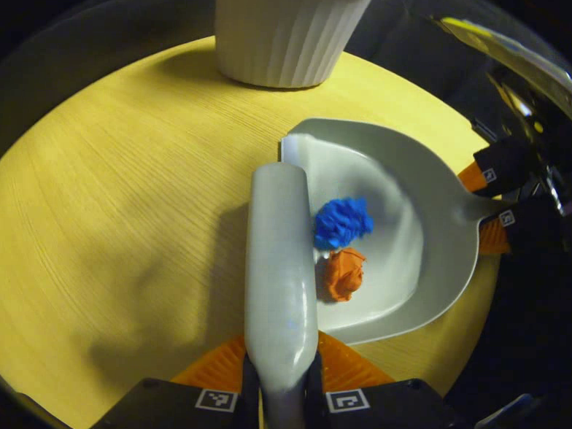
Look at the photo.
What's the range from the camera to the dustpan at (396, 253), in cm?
19.8
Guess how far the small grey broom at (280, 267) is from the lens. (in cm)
11.7
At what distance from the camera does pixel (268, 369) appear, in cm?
8.7
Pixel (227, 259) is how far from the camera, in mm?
180
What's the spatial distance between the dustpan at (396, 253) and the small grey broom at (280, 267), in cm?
13.4
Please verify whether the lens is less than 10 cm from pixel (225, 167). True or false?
False
